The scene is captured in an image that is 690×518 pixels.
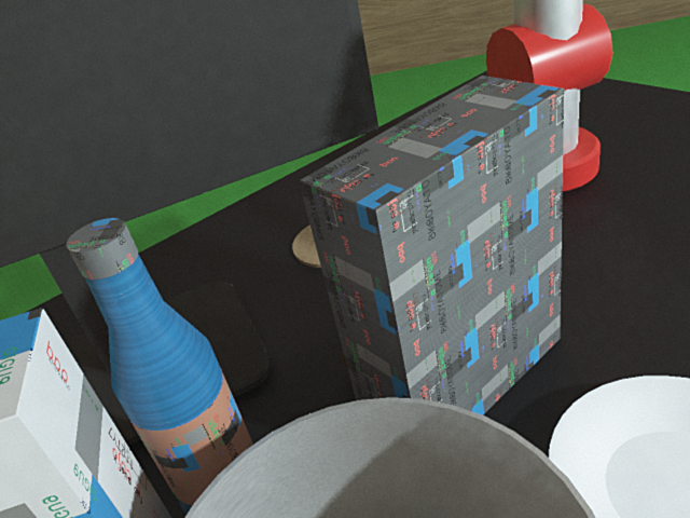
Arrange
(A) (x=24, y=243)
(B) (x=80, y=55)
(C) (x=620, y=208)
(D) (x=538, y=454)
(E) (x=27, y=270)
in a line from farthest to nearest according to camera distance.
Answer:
(E) (x=27, y=270)
(C) (x=620, y=208)
(A) (x=24, y=243)
(B) (x=80, y=55)
(D) (x=538, y=454)

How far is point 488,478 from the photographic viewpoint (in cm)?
34.1

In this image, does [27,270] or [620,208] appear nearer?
[620,208]

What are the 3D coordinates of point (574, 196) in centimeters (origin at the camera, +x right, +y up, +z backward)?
(25.0, 6.8, -67.1)

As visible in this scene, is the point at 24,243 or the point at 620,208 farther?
the point at 620,208

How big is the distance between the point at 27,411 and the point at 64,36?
0.272 meters

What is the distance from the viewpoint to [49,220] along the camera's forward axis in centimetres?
46.9

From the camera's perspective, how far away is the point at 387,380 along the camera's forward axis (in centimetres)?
39.7

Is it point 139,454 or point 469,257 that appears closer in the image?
point 469,257

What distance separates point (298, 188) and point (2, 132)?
0.420 meters

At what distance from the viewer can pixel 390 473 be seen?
37.2 cm

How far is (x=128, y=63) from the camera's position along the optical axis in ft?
1.442

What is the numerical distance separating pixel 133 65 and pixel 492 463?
0.357m

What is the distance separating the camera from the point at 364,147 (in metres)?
0.368

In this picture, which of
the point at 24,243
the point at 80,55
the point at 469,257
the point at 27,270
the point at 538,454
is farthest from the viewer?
the point at 27,270

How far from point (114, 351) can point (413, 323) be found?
16.8 cm

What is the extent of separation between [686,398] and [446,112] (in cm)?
25.5

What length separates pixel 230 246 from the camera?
2.371 feet

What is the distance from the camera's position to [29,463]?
0.861 ft

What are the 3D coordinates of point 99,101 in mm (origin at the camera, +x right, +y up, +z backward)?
(-177, 113, -444)

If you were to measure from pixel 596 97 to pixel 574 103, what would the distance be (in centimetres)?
24.2

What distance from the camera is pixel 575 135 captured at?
2.221ft

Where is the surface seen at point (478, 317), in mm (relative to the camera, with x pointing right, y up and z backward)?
(88, -39, -407)
